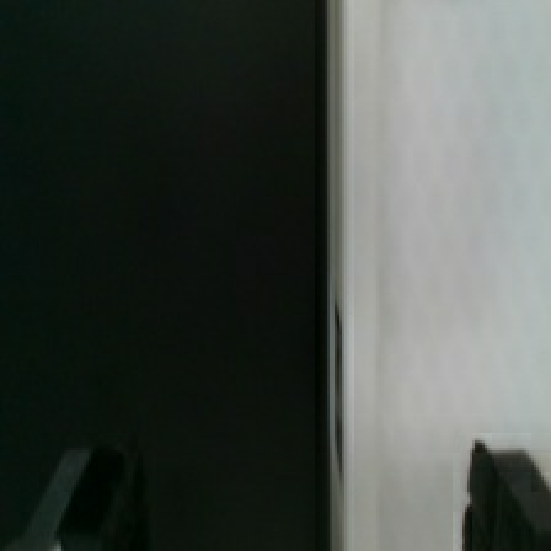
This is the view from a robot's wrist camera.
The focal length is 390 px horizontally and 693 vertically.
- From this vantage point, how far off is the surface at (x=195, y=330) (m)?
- The surface at (x=195, y=330) sits about 0.113 m away.
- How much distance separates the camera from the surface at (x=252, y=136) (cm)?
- I'd say 10.6 cm.
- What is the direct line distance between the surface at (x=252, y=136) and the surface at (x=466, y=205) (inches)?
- I get 2.3 in.
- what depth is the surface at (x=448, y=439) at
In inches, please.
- Close to 4.4 in.
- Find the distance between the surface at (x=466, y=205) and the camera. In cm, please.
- 10.6 cm.
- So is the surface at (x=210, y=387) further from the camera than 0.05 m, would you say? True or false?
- true
